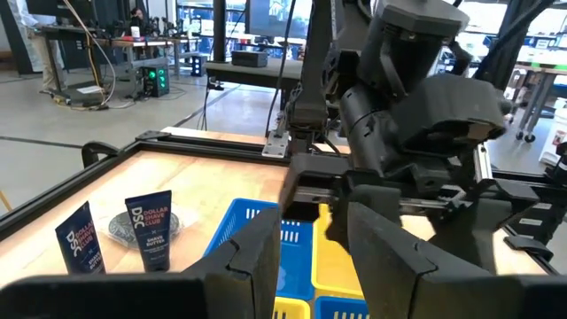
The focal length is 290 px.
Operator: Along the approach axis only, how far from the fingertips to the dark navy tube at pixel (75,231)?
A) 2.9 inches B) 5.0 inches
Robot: B
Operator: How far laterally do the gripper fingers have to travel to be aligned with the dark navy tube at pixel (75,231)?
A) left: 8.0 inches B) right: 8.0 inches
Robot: A
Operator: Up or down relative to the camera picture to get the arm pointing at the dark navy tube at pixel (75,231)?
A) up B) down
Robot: B
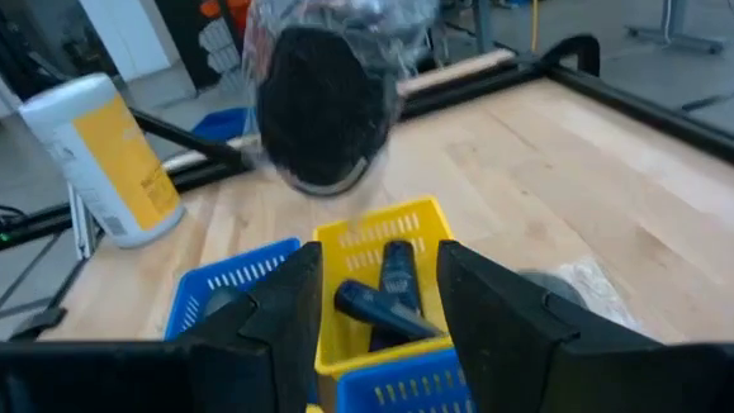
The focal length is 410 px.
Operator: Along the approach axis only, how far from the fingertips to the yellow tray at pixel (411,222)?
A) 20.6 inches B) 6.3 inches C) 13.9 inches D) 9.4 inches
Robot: D
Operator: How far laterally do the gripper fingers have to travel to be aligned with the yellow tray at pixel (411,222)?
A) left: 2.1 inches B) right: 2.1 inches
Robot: B
